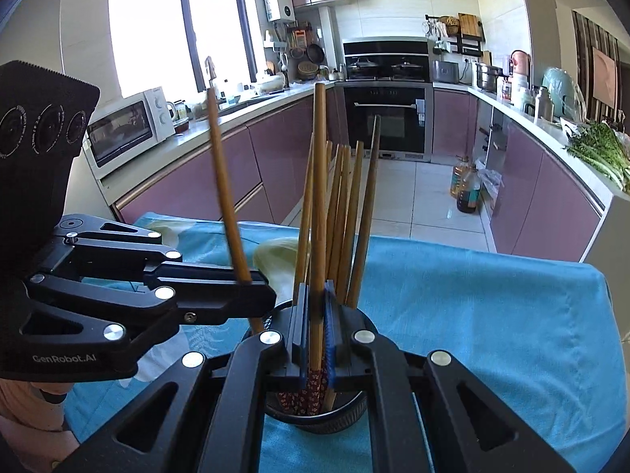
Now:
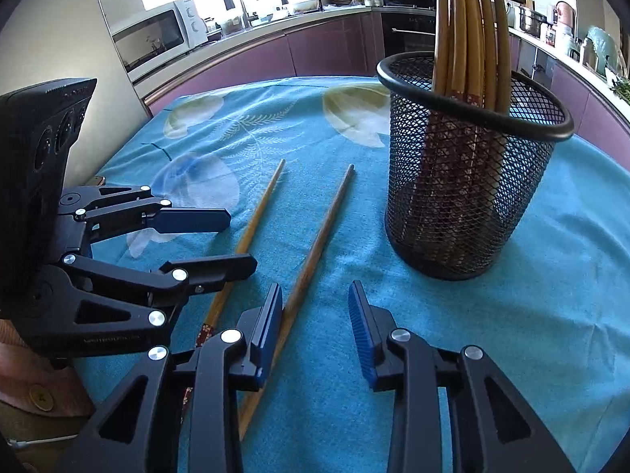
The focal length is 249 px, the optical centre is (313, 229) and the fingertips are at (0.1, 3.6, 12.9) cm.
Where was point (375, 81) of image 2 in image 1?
[296, 237]
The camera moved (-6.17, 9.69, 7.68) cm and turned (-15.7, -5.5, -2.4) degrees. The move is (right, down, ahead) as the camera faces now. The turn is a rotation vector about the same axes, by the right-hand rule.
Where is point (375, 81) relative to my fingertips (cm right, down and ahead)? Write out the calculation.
Same point in image 1: (296, 237)
Lens distortion: too large to triangulate
Estimated depth ~ 26.0 cm
Right of the camera ~ 7.6 cm
Down from the camera ~ -18.2 cm
From the fingertips = (right, down, depth) - fingertips = (7.6, -18.2, 26.0) - (0.1, 3.6, 12.9) = (7.5, -21.8, 13.1) cm
If I closed now, would that point be between the fingertips? no
